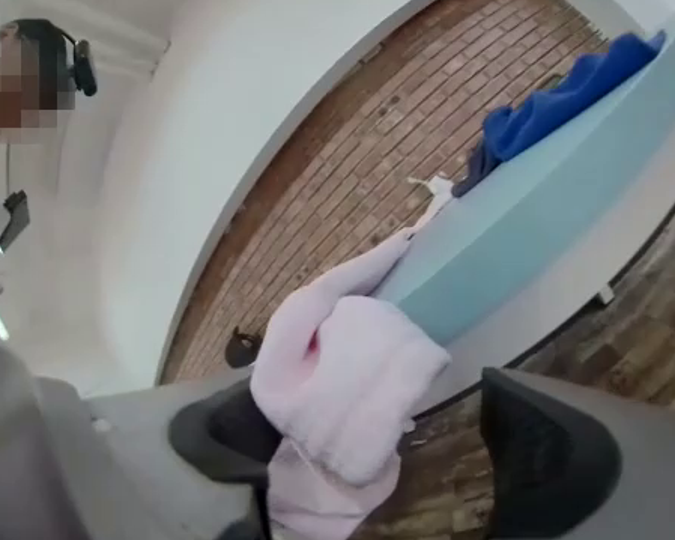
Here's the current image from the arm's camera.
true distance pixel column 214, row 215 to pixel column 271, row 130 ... 490 millimeters
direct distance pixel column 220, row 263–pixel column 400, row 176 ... 1101 millimeters
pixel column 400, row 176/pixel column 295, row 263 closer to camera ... Pixel column 400, row 176
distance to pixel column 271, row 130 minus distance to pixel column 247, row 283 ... -417 millimeters
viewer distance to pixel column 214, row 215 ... 1048 millimeters
